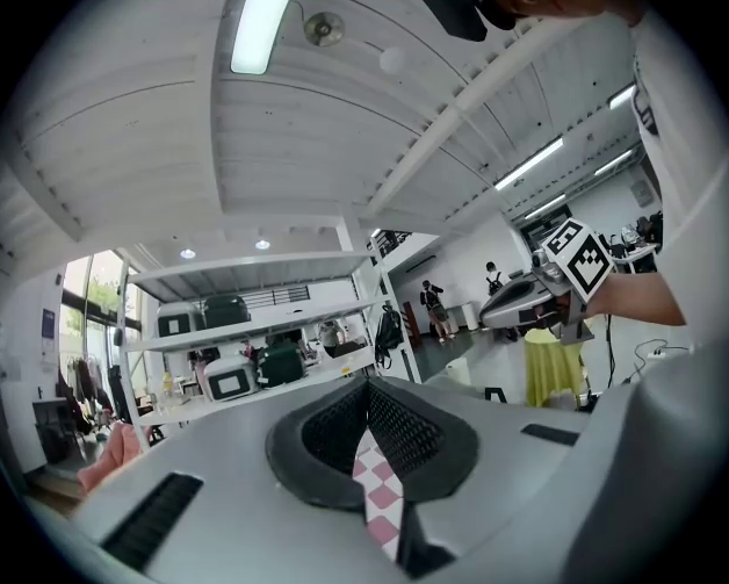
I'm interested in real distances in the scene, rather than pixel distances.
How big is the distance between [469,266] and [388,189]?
3.35 m

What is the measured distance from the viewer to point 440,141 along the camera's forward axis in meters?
1.33

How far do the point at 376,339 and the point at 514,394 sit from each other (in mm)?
1704

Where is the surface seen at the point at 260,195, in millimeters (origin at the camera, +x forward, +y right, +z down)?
(1674, -1183, -1095)

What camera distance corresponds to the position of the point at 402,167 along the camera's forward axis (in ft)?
5.80

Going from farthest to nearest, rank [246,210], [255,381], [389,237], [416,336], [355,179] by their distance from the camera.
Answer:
[389,237], [416,336], [355,179], [246,210], [255,381]

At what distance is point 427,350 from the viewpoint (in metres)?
3.78

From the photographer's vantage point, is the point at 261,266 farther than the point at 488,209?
No

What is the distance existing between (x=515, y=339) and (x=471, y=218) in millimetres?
2900

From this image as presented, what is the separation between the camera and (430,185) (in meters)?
2.33

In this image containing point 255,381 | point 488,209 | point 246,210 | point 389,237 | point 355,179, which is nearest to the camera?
point 255,381

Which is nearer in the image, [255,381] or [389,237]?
[255,381]

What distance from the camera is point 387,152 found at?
1.63 metres

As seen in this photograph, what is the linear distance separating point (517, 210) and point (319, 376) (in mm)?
5918

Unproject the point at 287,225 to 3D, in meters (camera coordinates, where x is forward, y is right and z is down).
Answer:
(1.954, -0.938, -0.804)

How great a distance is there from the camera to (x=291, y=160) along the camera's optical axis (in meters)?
1.42

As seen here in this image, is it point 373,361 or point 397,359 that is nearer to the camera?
point 373,361

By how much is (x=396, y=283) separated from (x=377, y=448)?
18.887 feet

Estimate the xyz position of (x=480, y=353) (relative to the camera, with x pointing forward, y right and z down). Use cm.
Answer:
(278.5, 211.8, 113.8)

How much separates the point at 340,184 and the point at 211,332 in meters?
2.01

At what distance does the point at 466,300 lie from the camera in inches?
173.40

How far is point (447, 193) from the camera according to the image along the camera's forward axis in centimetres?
259.6

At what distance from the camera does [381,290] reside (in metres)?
1.66
